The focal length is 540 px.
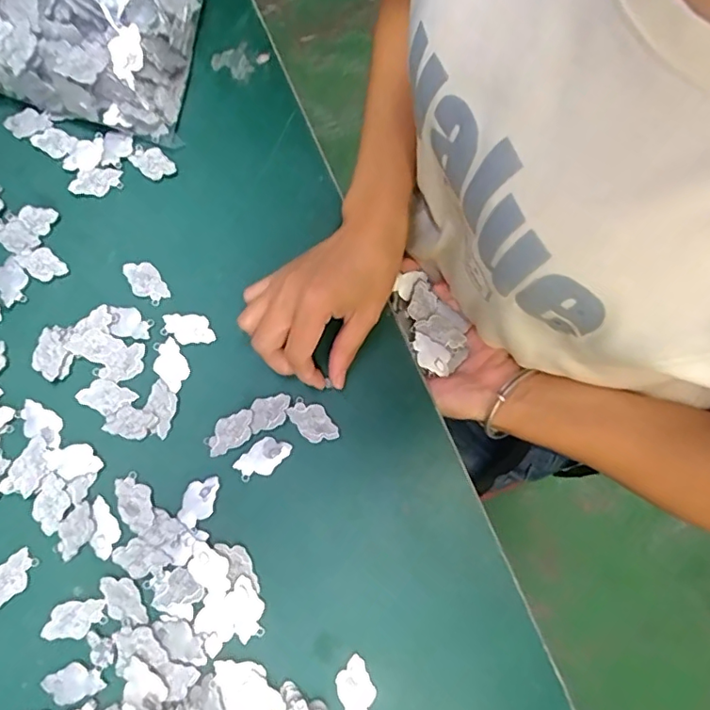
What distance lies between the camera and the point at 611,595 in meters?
1.032

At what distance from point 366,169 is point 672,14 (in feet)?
0.743

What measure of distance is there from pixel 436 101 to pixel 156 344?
9.89 inches

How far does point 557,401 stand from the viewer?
38.3 cm

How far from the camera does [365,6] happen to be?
136.8cm

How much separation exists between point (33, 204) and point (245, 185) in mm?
158

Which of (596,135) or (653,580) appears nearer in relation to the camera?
(596,135)

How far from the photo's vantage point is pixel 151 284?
40.0 centimetres

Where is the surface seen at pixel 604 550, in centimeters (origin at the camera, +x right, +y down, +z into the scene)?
(48.6, 38.2, 105.0)

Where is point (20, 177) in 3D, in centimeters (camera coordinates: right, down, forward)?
(-25.7, -13.6, 42.2)

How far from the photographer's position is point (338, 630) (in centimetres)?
34.7

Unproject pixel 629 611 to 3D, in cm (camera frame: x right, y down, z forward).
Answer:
(52.4, 49.0, 102.6)

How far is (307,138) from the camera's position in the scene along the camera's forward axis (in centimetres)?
43.0

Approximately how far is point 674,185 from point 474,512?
0.250 metres

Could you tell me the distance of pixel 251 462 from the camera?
0.369m

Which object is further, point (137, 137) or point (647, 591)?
point (647, 591)

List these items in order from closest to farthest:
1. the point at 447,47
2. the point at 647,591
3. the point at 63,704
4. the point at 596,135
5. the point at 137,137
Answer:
the point at 596,135 → the point at 447,47 → the point at 63,704 → the point at 137,137 → the point at 647,591

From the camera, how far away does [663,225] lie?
0.188m

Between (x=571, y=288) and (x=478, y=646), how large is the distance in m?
0.242

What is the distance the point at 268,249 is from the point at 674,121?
0.955 feet

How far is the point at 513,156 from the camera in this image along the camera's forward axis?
0.733 ft

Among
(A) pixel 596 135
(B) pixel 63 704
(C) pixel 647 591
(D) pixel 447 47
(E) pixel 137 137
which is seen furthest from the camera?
(C) pixel 647 591

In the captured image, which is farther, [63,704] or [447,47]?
[63,704]
